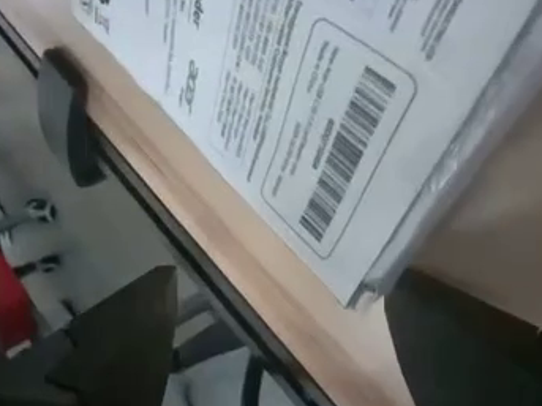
Prompt: Tell me which of the spot at pixel (210, 177) and the spot at pixel (446, 351) is more distant from the lens.
Response: spot at pixel (210, 177)

Prompt: Give the 3D distance separating the spot at pixel (297, 294) and the spot at pixel (210, 177). Answer in meters. Just the number.
Response: 0.043

Prompt: Depth of the spot at pixel (427, 199) from the viewer? Answer in meters. Just the number.
Response: 0.100

Prompt: For the spot at pixel (277, 185) and the spot at pixel (474, 378), which is farther from the camera?
Response: spot at pixel (277, 185)

Prompt: Distance, the spot at pixel (427, 199) to the spot at pixel (277, 185)? Answer in meters. Just the number.
Response: 0.042

Prompt: is the camera less than 0.3 metres away from the spot at pixel (297, 294)
Response: yes

Prompt: Does the spot at pixel (443, 2) fall at a range of less than 0.2 metres from the camera?
Response: yes

